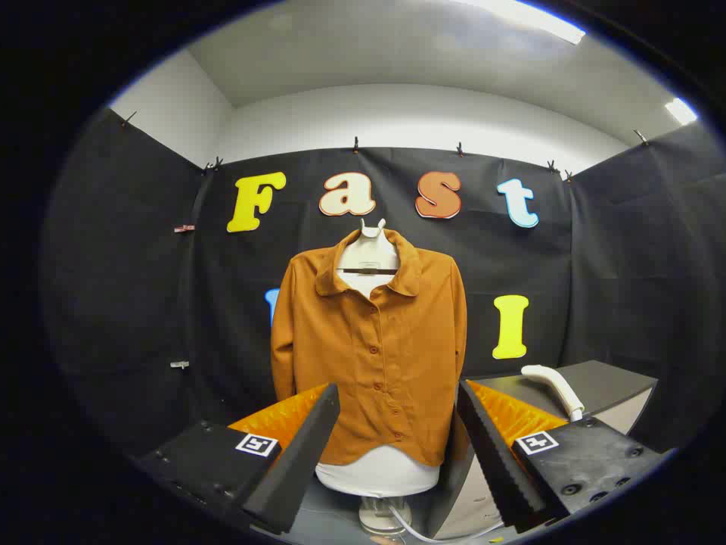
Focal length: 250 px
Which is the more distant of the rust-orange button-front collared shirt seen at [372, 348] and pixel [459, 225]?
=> pixel [459, 225]
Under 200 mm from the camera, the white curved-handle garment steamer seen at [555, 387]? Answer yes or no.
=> no
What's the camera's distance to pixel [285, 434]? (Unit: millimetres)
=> 81 mm.
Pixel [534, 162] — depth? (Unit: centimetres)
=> The depth is 104.5 cm.
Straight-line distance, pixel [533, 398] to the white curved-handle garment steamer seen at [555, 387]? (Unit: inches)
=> They're about 2.4 in apart.
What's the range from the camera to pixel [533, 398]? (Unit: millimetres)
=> Maybe 397 mm.
